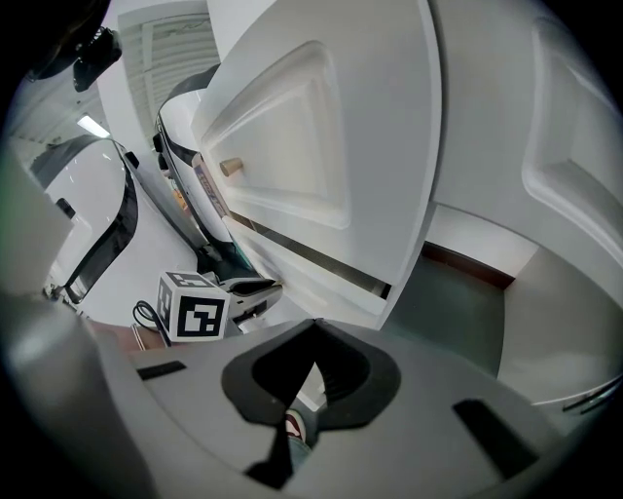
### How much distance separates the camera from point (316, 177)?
10.3 cm

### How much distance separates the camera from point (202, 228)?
87.1 cm

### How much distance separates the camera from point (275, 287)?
26.8 cm

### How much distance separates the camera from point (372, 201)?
8.6 cm

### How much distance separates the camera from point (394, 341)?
6.9 cm

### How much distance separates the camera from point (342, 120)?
6.4 cm

